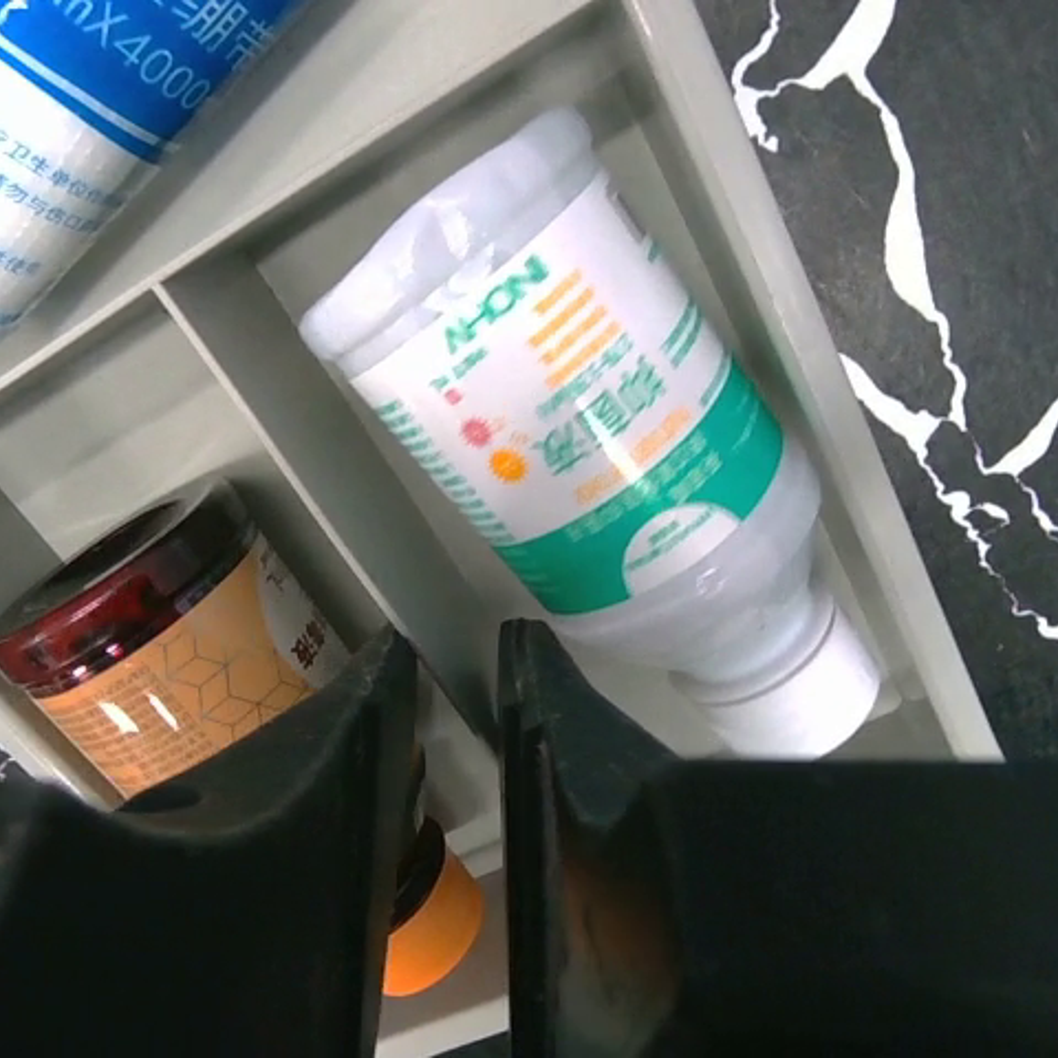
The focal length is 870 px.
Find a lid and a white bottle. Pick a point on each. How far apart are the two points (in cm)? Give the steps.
Lid: pixel (117, 594), depth ≈ 12.1 cm
White bottle: pixel (525, 340), depth ≈ 10.9 cm
Difference across the image ≈ 6.6 cm
Depth difference = 12.1 − 10.9 = 1.2 cm
Total distance = √(difference across the image² + depth difference²) = √(6.6² + 1.2²) = 6.7 cm
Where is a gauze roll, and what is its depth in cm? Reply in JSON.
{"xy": [14, 122], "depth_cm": 10.1}
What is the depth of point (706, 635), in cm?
13.1
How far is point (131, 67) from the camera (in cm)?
10.2
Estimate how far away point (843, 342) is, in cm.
14.4
